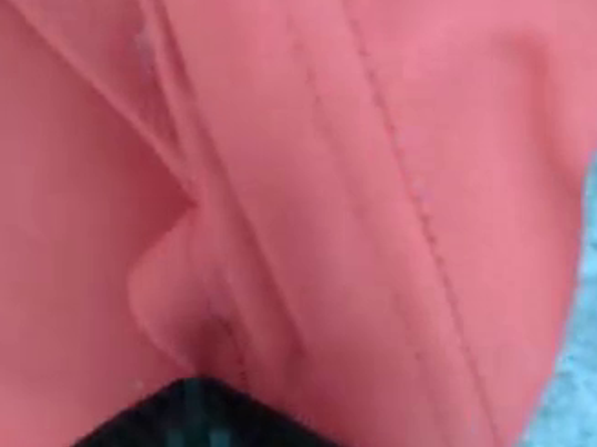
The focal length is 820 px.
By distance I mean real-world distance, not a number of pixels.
A straight line from the point at (97, 402) to the point at (588, 314) would be 8 cm long.
Relative to the camera, the point at (97, 402) sits at a depth of 13 cm.
Seen from the camera, the point at (464, 110) lies at a depth of 11 cm.
